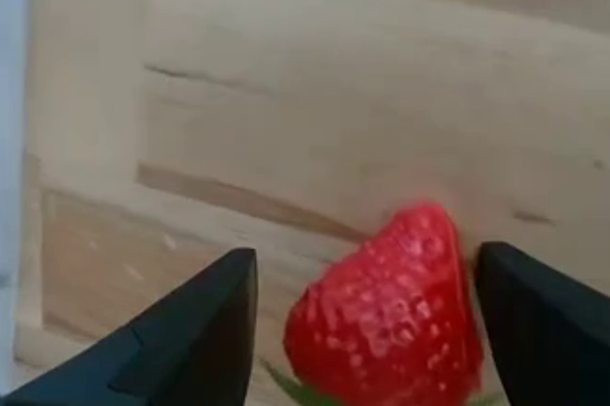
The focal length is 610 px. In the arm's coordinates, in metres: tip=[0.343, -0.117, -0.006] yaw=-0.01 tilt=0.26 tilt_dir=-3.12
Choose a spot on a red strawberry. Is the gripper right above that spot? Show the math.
Red strawberry: at (386, 326)
Spot straight below the gripper: (373, 275)
Offset right in the picture ≈ 0.005 m
Offset up in the picture ≈ 0.000 m
Picture right, in the arm's axes = (cos(yaw), sin(yaw)) = (cos(-0.01), sin(-0.01)) = (1.000, -0.010)
Picture up, in the arm's axes = (-sin(yaw), cos(yaw)) = (0.010, 1.000)
Move = offset right × picture right + offset up × picture up = 0.005 × (1.000, -0.010) + 0.000 × (0.010, 1.000) = (0.005, 0.000) m
Goal = tip + move = (0.343, -0.117) + (0.005, 0.000) = (0.348, -0.117) m
Distance to move = √(0.005² + 0.000²) = 0.005 m
Lined up (within 0.02 m)? 0.005 < 0.02, so yes
